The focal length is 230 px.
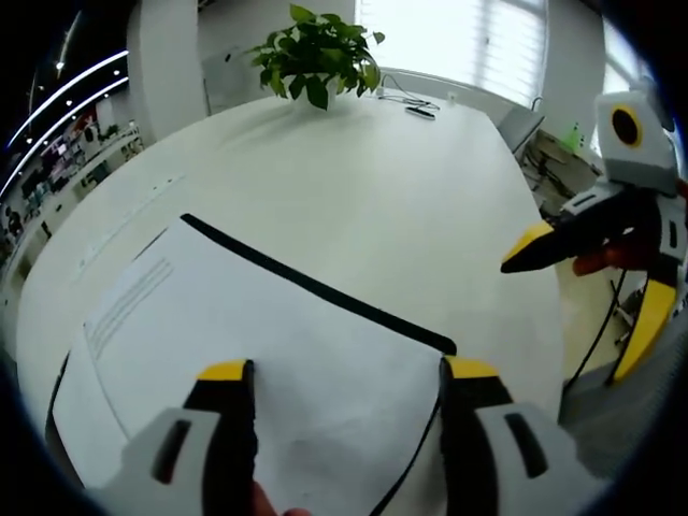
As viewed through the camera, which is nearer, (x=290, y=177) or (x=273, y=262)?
(x=273, y=262)

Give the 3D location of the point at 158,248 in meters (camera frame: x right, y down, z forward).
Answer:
(-0.203, -0.010, 0.182)

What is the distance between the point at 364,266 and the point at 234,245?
122 millimetres

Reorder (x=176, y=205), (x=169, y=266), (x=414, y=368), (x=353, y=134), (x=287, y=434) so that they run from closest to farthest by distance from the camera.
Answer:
(x=287, y=434), (x=414, y=368), (x=169, y=266), (x=176, y=205), (x=353, y=134)

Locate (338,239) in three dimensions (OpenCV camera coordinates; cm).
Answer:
(-0.8, -1.7, 20.6)

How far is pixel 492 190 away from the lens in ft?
0.95

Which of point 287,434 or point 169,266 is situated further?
point 169,266

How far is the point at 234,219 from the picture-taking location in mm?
223

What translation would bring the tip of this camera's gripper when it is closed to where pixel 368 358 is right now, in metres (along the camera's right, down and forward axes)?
(0.009, 0.000, 0.007)

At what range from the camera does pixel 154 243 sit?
0.19m

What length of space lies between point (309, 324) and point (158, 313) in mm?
130

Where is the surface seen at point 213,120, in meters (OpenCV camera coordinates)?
(-0.515, -0.529, 0.645)

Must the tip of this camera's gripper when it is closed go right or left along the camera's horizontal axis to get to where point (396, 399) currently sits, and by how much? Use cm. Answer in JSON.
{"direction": "right", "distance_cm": 2.4}

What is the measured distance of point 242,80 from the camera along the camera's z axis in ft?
6.45

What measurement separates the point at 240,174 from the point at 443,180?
0.30m

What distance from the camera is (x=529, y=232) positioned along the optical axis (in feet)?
0.39

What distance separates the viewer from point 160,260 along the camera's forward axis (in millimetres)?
171

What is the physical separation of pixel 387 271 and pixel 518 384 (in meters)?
0.14

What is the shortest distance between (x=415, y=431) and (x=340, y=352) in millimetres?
65

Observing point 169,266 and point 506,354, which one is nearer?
point 506,354

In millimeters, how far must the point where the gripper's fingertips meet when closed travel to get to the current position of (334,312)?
38

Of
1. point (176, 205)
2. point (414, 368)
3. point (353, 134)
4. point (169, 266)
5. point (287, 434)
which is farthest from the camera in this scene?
point (353, 134)

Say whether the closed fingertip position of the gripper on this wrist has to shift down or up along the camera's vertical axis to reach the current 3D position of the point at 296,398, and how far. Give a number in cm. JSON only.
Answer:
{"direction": "down", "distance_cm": 1.9}

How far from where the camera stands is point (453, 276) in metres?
0.18

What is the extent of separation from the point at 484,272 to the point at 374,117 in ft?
1.77

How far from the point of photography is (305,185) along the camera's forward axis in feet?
0.88

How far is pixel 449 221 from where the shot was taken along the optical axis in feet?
0.75
